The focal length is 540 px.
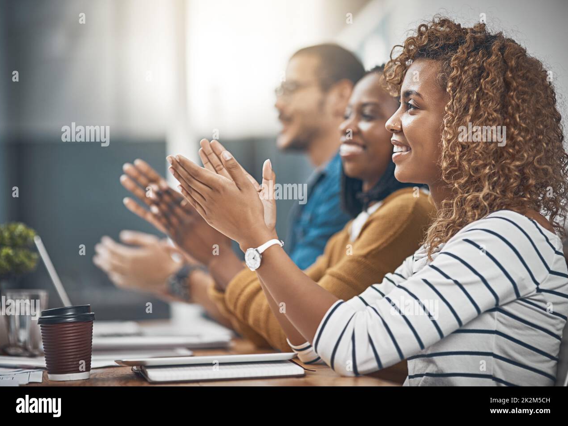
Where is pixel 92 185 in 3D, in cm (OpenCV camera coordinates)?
(-132, -19, 375)

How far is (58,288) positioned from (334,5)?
1.63 meters

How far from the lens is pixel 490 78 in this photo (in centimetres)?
103

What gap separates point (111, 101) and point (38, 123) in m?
0.51

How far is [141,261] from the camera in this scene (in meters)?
2.09

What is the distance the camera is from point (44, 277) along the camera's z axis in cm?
266

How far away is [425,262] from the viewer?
3.51ft

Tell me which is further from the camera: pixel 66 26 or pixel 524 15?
pixel 66 26

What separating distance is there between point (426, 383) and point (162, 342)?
73 cm

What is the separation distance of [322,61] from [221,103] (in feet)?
5.85

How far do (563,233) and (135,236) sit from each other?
1559mm

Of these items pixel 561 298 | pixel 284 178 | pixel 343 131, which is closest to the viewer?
pixel 561 298

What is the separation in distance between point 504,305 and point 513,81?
1.39 ft

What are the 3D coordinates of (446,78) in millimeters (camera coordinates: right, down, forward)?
(321, -267, 1076)

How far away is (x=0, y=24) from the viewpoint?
338 centimetres

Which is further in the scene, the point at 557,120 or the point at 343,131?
the point at 343,131

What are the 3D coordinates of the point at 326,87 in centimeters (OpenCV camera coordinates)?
(15, -43, 187)

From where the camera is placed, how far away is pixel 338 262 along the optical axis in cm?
143

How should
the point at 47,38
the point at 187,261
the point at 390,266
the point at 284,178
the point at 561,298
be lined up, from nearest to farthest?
the point at 561,298, the point at 390,266, the point at 187,261, the point at 284,178, the point at 47,38

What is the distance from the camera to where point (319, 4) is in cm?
235

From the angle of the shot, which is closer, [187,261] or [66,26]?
[187,261]

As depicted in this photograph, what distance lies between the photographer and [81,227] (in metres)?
3.69
